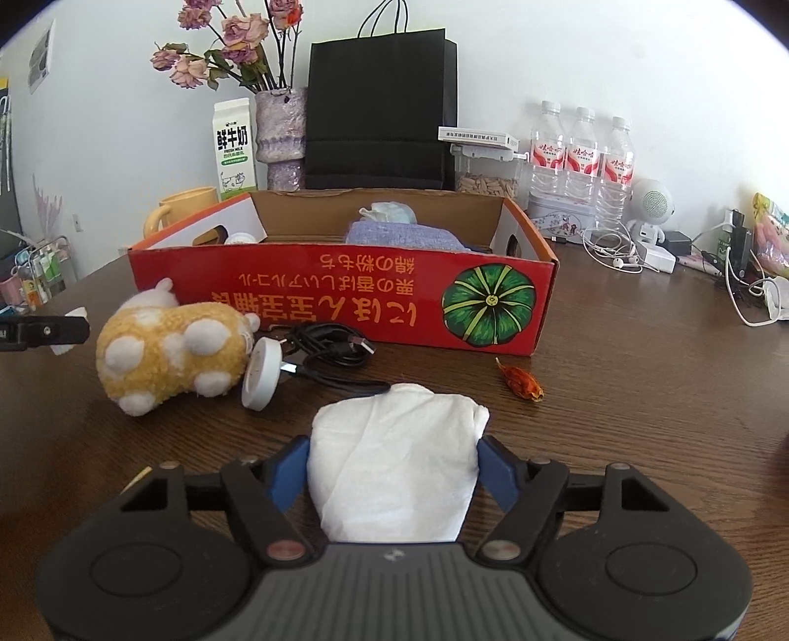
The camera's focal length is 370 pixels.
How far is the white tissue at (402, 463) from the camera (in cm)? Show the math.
Physical span ≈ 6.1 cm
Edges: (309, 458), (477, 468)
Apparent span = √((477 - 309)² + (468 - 458)²) = 168 px
Distance from the camera = focal length · physical span / apparent span = 370 · 6.1 / 168 = 13.4 cm
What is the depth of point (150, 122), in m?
0.737
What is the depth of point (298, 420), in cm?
19.3
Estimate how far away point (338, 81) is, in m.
0.490
